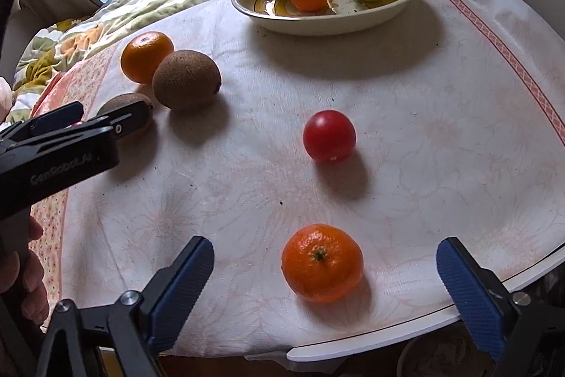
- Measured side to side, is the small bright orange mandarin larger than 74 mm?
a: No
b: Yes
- a
